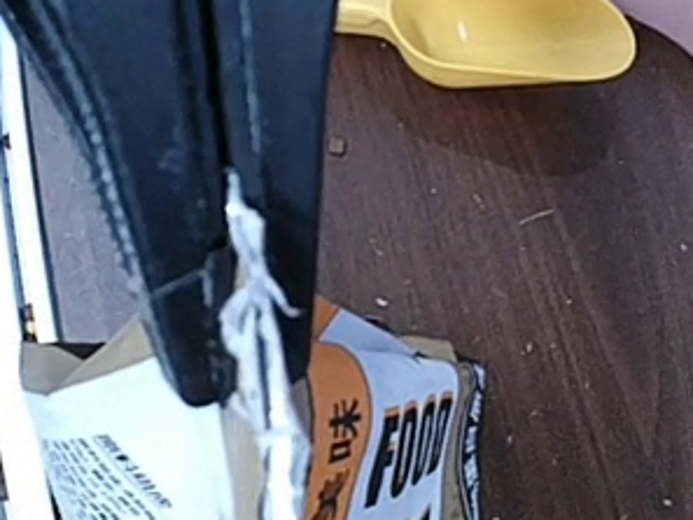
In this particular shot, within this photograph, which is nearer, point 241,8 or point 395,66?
point 241,8

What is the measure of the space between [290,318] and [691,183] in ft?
1.24

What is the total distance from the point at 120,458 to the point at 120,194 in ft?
0.27

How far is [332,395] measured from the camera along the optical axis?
13.0 cm

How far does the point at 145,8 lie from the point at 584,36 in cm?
33.3

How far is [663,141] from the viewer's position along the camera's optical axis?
1.312 ft

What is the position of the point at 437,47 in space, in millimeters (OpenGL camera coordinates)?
(45, 101, -370)

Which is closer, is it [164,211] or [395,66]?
[164,211]

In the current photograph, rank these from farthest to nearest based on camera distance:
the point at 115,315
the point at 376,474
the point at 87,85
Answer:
the point at 115,315 > the point at 376,474 > the point at 87,85

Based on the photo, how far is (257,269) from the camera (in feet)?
0.23

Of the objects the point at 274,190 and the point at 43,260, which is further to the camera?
the point at 43,260

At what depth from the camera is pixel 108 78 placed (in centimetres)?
6.1

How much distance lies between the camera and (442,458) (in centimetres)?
18.4

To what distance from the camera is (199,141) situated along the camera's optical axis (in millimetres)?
67

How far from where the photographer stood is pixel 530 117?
1.305 ft

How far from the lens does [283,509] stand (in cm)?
7.4

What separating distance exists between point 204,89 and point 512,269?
1.090 feet

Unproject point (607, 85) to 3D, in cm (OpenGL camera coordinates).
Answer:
(14.2, 8.9, -40.3)

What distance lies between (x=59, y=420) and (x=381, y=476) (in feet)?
0.21

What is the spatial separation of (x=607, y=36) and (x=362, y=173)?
5.40 inches

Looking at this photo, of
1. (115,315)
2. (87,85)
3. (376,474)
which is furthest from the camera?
(115,315)

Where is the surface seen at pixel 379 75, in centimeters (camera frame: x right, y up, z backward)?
(1.7, 9.3, -39.6)

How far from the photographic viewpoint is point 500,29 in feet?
1.20
